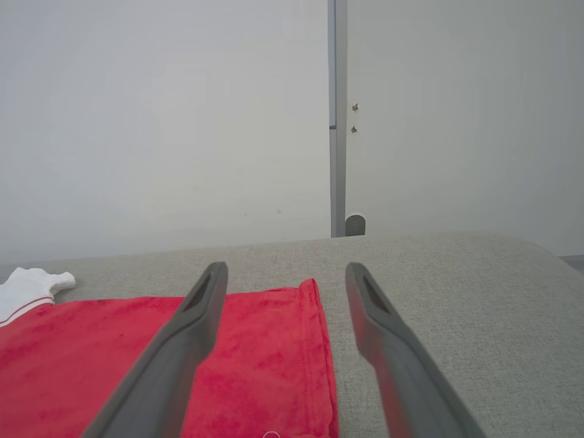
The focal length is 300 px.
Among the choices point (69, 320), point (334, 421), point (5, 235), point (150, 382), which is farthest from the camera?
point (5, 235)

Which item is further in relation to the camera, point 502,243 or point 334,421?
point 502,243

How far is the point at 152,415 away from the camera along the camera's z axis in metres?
0.059

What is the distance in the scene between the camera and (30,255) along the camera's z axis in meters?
0.617

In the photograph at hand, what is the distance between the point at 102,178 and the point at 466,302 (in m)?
0.588

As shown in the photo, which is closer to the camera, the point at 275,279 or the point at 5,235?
the point at 275,279

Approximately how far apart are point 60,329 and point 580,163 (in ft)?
3.031

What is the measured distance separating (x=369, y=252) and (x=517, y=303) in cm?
15.3

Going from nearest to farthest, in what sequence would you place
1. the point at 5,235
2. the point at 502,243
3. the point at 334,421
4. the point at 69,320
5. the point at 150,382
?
the point at 150,382
the point at 334,421
the point at 69,320
the point at 502,243
the point at 5,235

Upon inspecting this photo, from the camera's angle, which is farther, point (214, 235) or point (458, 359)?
point (214, 235)

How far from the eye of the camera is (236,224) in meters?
0.593

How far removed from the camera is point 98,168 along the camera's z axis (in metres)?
0.526

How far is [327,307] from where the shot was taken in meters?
0.292

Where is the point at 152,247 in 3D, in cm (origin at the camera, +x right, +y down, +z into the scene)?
(-28.7, 6.1, 61.6)

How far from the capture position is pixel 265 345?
0.255m

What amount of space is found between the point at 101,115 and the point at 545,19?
763mm

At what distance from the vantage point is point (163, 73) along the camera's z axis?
1.482ft

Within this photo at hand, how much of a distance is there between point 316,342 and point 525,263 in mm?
265

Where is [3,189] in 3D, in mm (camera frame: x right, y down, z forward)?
(-549, -56, 541)

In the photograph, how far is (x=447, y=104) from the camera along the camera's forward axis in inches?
22.32

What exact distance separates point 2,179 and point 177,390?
0.702 metres

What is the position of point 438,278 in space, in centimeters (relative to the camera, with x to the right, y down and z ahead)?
(15.6, 6.3, 32.4)

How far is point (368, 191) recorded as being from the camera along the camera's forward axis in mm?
657
